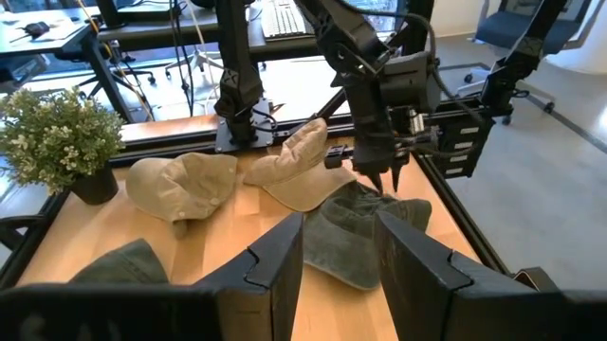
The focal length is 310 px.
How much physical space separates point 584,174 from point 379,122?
203.2cm

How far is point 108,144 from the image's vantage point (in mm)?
520

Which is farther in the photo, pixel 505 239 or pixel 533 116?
pixel 533 116

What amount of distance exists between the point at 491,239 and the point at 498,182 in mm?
446

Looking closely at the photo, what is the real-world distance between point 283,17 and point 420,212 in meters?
0.934

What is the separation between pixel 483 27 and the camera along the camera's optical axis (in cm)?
203.5

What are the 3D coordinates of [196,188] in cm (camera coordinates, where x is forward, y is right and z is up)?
(57.1, -20.4, -2.8)

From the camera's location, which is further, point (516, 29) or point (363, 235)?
point (516, 29)

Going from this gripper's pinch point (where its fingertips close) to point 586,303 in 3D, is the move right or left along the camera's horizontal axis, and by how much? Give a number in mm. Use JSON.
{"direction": "right", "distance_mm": 22}

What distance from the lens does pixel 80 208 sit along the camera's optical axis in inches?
23.38

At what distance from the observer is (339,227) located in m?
0.478

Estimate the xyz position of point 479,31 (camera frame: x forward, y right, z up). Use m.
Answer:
(2.069, 1.178, 0.968)

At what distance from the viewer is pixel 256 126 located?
27.87 inches

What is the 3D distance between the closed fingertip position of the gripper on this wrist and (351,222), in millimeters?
377

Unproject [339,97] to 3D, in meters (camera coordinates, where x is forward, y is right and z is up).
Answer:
(0.663, 0.071, 0.166)

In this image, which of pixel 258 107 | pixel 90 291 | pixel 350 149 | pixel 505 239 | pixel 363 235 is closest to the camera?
pixel 90 291

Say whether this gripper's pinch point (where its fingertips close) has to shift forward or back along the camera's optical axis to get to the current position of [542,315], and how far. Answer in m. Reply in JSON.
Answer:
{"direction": "back", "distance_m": 0.071}

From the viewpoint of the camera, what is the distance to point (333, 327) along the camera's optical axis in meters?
0.410

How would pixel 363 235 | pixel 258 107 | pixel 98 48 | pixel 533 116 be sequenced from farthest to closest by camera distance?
pixel 533 116, pixel 98 48, pixel 258 107, pixel 363 235

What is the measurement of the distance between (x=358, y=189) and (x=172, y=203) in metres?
0.319

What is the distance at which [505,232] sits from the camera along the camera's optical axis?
1508mm

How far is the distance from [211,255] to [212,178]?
15.5 cm

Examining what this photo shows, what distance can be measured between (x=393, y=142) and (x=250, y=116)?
1.124 feet

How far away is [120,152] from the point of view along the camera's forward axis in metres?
0.708

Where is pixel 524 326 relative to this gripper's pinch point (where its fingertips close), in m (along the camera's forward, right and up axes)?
(-0.068, 0.020, -0.002)

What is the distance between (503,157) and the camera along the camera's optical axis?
1923 millimetres

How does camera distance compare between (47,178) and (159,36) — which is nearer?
(47,178)
